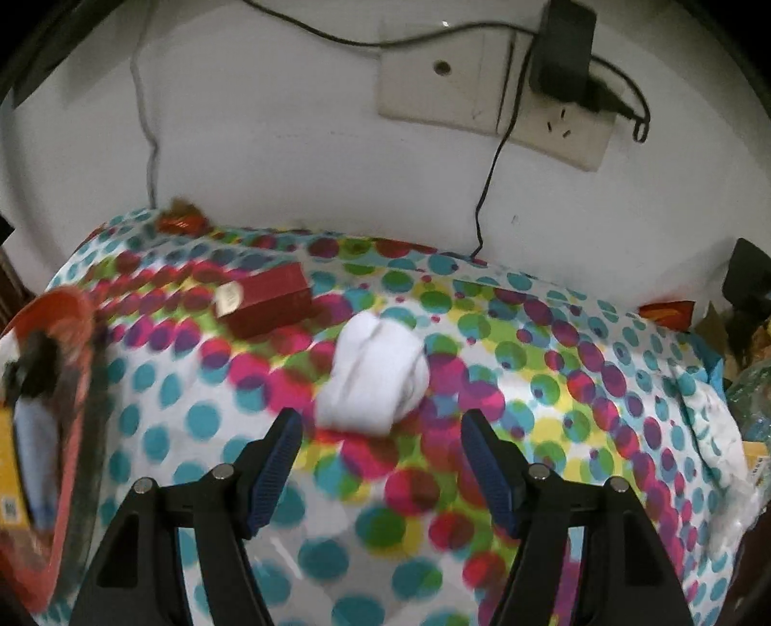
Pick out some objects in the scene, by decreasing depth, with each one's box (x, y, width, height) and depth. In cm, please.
red snack wrapper: [156, 198, 55, 39]; 26.6 cm
dark red box: [213, 263, 99, 76]; 17.3 cm
white wall socket: [498, 44, 127, 127]; 14.2 cm
white cloth roll: [316, 311, 113, 125]; 12.8 cm

